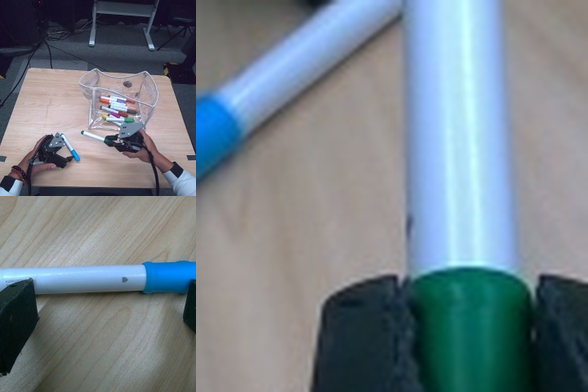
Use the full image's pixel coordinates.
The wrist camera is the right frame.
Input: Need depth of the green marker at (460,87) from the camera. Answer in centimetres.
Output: about 13.5 cm
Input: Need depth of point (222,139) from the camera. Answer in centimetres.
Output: about 23.3 cm
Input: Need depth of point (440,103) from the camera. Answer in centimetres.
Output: about 13.4 cm
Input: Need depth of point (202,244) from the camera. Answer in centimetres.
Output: about 22.7 cm
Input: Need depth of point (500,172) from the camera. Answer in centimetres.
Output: about 12.2 cm
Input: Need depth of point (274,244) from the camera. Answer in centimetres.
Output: about 22.8 cm
